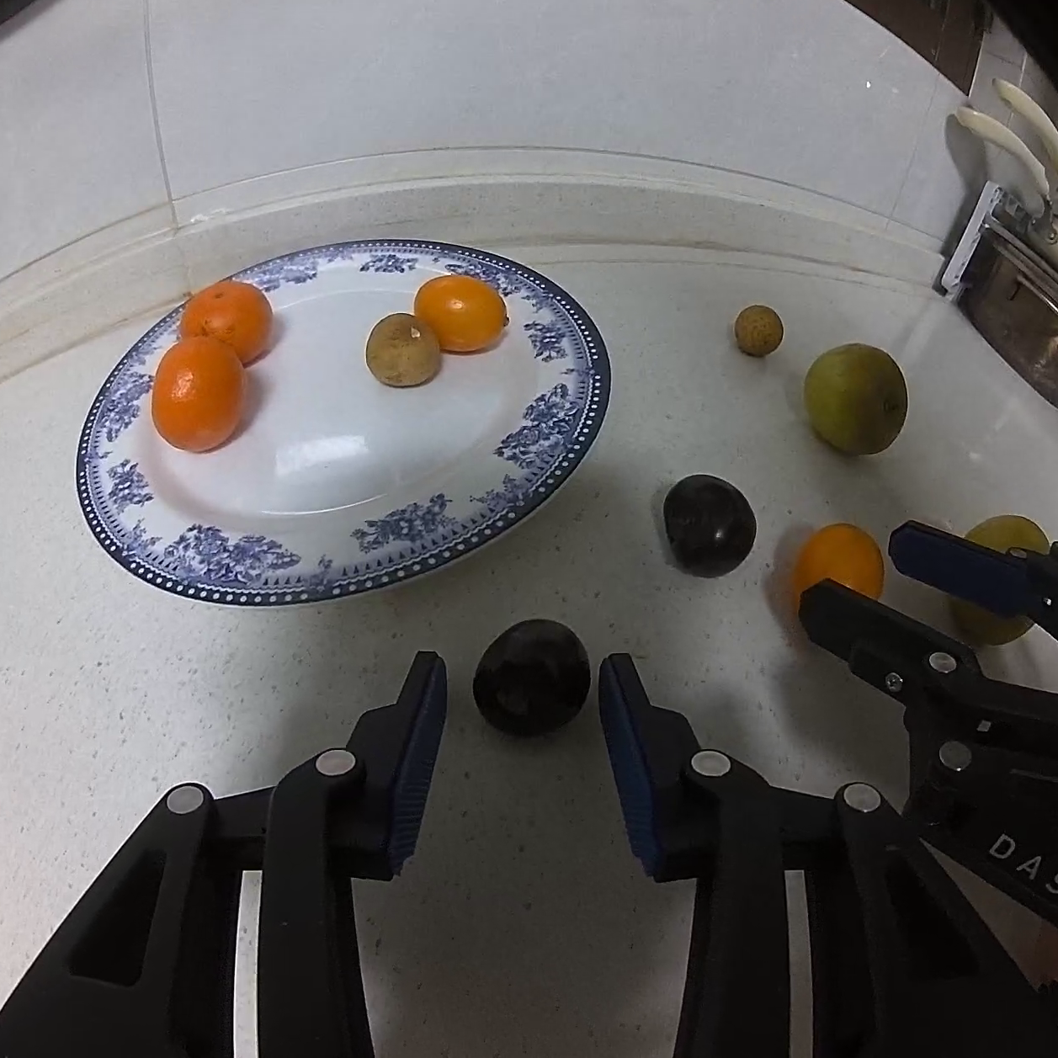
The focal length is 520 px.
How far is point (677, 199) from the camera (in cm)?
27.7
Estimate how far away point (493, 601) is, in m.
0.141
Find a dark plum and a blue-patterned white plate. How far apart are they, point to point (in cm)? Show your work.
Dark plum: pixel (529, 687), depth ≈ 10.5 cm
Blue-patterned white plate: pixel (348, 486), depth ≈ 15.5 cm
Difference in the image plane ≈ 7.3 cm
Depth difference = 15.5 − 10.5 = 5.0 cm
Distance = √(difference in the image plane² + depth difference²) = √(7.3² + 5.0²) = 8.8 cm
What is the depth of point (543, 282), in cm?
22.0
